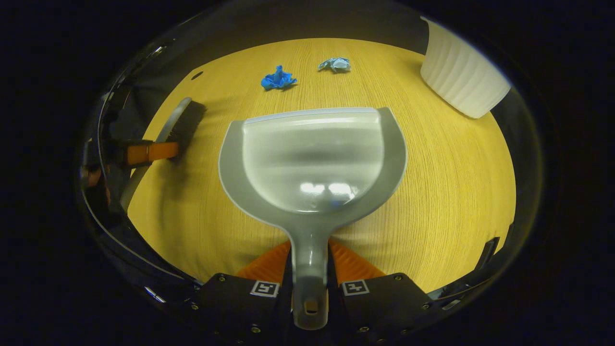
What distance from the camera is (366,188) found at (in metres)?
0.143

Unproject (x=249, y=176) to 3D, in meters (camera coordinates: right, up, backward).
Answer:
(-0.059, 0.015, -0.164)

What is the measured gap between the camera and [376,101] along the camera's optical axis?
0.161m

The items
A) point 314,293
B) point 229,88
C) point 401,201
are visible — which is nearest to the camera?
point 314,293

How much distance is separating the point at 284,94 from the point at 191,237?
0.851ft

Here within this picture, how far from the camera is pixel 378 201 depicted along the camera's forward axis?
0.119 meters

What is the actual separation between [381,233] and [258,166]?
149 mm

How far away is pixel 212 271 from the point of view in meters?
0.158

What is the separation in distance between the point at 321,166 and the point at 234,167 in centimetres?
9.0

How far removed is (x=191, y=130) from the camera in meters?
0.200

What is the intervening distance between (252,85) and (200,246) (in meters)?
0.288

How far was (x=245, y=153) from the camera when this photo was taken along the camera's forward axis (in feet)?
0.555

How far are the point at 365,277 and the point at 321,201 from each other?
3.50 inches

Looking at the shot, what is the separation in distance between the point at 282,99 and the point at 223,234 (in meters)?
0.209

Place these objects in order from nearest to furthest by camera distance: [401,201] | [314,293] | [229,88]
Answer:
[314,293] < [401,201] < [229,88]

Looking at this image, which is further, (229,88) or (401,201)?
(229,88)

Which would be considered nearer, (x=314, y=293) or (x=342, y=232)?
(x=314, y=293)

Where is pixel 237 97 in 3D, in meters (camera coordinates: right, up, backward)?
(-0.106, 0.165, -0.199)

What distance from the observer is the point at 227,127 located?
18.8 centimetres

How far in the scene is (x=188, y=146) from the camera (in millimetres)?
195

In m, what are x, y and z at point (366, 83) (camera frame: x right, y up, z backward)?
(0.091, 0.171, -0.169)

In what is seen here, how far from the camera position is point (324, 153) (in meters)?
0.153
